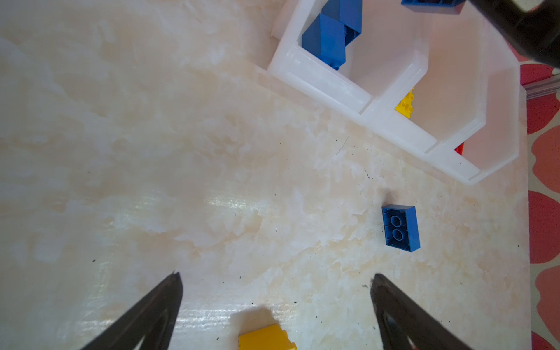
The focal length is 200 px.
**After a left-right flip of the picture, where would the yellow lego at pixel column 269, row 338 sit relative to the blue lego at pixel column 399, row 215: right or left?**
right

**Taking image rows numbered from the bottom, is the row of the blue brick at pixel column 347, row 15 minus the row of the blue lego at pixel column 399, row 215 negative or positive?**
positive

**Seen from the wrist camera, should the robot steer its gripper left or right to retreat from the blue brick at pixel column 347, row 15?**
left

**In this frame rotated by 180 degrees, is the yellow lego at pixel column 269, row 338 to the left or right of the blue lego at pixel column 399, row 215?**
right

